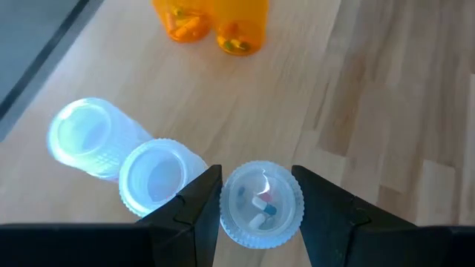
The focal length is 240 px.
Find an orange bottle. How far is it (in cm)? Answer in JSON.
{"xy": [240, 15], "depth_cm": 15.4}
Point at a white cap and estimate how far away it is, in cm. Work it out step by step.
Position in the image: (94, 136)
Opposite edges: (70, 165), (118, 110)
Apparent size = sqrt((118 - 70)^2 + (165 - 110)^2) = 73 px
Actual size: about 3.1 cm
Distance = focal length * actual size / apparent size = 240 * 3.1 / 73 = 10.2 cm
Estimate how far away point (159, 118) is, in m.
0.170
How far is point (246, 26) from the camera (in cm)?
16.4
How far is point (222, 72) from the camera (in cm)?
18.0
